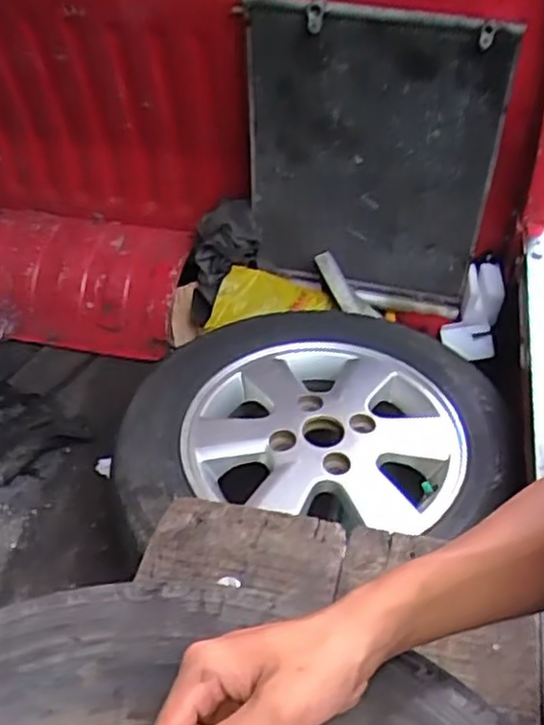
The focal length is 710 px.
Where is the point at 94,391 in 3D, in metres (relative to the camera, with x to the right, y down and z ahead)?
(-0.301, 0.050, 1.215)

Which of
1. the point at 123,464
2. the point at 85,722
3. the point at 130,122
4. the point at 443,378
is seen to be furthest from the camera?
the point at 130,122

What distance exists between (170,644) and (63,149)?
1.14 meters

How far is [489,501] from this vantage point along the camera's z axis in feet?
2.85

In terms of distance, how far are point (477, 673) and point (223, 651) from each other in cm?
30.3

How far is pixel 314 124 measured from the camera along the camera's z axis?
108.2 centimetres

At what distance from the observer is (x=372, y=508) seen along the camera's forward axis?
0.87 meters

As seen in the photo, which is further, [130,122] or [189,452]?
[130,122]

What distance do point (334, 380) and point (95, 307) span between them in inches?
20.77

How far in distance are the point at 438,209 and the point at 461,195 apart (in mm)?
41

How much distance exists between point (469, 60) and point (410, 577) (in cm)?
80.2

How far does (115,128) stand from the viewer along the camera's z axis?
4.340 ft

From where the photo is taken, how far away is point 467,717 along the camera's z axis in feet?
1.25

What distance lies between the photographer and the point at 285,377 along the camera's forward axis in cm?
102.4

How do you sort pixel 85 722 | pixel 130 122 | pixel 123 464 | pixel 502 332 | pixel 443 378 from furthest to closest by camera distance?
pixel 130 122 > pixel 502 332 > pixel 443 378 > pixel 123 464 > pixel 85 722

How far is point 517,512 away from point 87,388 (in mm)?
899

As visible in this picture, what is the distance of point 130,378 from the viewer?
4.062 feet

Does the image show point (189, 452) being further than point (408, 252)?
No

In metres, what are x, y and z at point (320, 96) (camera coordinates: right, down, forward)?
(0.071, -0.386, 1.049)

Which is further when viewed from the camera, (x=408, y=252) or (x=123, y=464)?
(x=408, y=252)

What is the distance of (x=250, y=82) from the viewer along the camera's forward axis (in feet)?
3.69

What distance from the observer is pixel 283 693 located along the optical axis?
324 millimetres

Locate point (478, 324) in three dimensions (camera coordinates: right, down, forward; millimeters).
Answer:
(343, -63, 1185)
